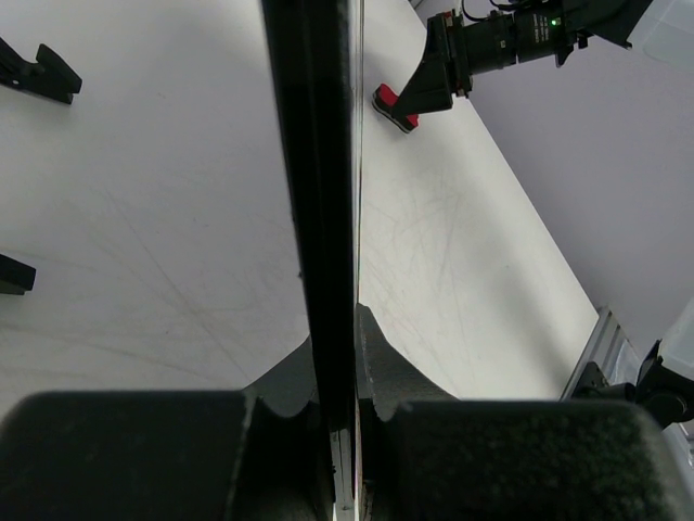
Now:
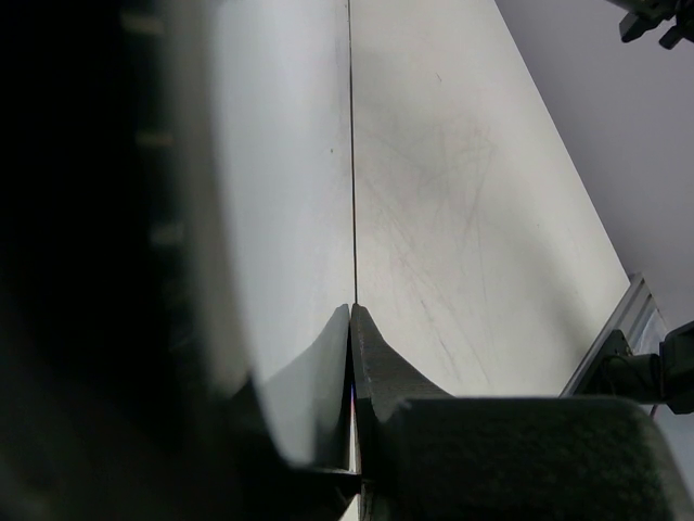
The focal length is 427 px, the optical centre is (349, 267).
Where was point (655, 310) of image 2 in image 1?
[625, 341]
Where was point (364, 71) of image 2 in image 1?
hidden
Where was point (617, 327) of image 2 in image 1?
[591, 359]
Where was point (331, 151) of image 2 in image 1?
hidden
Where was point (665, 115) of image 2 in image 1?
[610, 160]
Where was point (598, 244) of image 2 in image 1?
[565, 281]
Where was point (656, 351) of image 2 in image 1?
[631, 379]
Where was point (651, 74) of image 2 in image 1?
[592, 125]
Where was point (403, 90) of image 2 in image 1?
[373, 149]
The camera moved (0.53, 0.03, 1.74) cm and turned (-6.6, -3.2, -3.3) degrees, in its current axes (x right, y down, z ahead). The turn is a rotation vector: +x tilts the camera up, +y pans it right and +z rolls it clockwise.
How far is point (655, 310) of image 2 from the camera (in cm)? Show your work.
Same point in image 1: (625, 341)
Lens distortion: small
Without the rotation = (625, 341) rotated by (6.6, 3.2, 3.3) degrees = (652, 310)
Parallax in x = 652 - 655 = -3 px, too small to triangulate
Depth ≈ 78.5 cm
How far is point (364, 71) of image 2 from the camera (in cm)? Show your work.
Same point in image 1: hidden, so can't triangulate
Depth ≈ 44.8 cm
